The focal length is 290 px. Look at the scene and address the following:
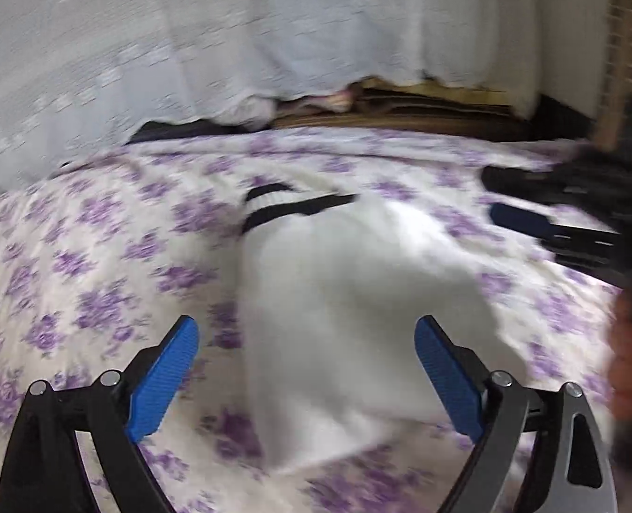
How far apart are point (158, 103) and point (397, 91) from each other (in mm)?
495

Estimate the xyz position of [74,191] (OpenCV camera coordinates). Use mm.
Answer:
(-377, -97, 324)

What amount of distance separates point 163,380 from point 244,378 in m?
0.11

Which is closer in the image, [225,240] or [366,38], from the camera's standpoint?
[225,240]

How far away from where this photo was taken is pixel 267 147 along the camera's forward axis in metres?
0.39

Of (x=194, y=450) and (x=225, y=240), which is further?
(x=225, y=240)

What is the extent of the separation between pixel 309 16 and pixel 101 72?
0.42m

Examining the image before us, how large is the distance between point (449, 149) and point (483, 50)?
0.38m

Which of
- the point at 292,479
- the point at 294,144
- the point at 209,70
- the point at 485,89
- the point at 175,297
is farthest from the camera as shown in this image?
the point at 485,89

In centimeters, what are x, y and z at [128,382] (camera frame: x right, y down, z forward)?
(-5.5, 3.8, 6.6)

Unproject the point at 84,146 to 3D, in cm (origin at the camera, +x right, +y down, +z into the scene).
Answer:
(-50.8, -23.6, 44.3)

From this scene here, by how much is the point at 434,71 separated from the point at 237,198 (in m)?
0.48

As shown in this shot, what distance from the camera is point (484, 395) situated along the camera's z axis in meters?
0.06

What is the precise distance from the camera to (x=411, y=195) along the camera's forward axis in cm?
33.8

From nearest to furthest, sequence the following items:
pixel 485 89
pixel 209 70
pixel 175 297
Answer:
pixel 175 297 → pixel 209 70 → pixel 485 89

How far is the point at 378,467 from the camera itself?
0.14 meters

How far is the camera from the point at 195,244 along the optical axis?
0.28m

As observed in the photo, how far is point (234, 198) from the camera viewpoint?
0.34 metres

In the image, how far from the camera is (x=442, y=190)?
34.8 centimetres

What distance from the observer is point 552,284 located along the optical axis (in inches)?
9.74

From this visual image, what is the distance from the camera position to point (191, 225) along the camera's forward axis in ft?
1.00

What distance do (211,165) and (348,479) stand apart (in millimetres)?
387

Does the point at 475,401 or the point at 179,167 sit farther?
the point at 179,167
